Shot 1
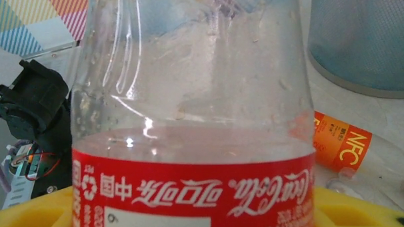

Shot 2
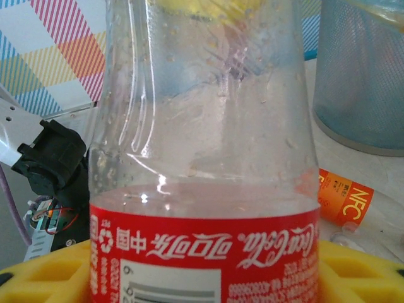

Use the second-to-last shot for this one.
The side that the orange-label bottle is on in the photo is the right.
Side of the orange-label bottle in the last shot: right.
